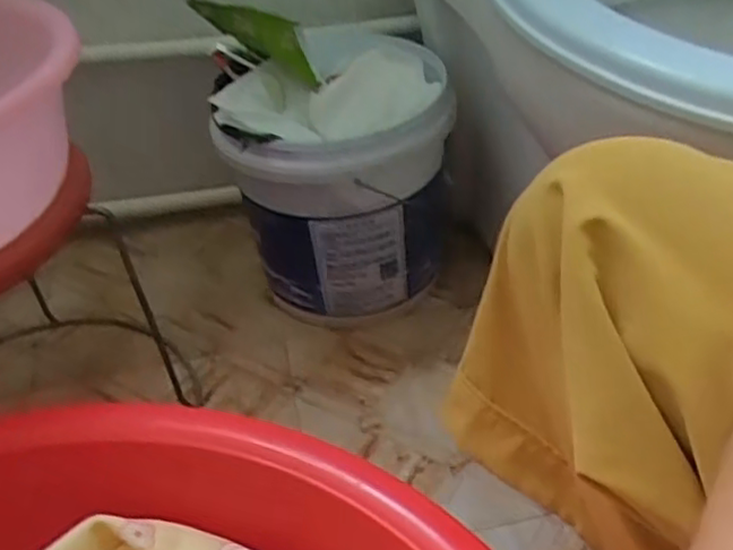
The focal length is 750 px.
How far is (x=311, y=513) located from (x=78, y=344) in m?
0.514

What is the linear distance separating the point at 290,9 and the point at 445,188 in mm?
393

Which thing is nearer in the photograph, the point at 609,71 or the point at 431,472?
the point at 609,71

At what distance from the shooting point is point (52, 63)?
574mm

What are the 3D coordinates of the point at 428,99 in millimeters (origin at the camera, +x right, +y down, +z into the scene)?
(63, -181, 771)

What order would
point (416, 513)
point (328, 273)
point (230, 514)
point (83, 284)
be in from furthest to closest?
1. point (83, 284)
2. point (328, 273)
3. point (230, 514)
4. point (416, 513)

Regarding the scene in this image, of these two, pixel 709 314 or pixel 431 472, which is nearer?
pixel 709 314

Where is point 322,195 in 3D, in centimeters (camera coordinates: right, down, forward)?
(-4.3, -7.9, 74.1)

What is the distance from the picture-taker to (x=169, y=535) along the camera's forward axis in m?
0.519

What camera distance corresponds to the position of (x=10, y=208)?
648mm

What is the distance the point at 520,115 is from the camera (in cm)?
64.5

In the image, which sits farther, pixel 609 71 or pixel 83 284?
pixel 83 284

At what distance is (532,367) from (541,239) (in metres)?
0.086

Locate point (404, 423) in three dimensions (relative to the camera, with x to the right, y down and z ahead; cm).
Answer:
(3.9, 15.4, 77.6)

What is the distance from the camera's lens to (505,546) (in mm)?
672

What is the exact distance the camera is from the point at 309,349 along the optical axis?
0.862 metres

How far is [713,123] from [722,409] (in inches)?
7.99

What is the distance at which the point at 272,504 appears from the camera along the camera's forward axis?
50.7 centimetres

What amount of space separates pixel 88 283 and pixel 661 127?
74.1 cm

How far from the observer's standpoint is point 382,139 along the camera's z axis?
719 millimetres

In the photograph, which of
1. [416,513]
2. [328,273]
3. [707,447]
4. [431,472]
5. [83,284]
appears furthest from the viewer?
[83,284]

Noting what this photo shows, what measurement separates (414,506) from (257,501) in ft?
0.371

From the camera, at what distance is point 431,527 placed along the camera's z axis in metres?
0.453
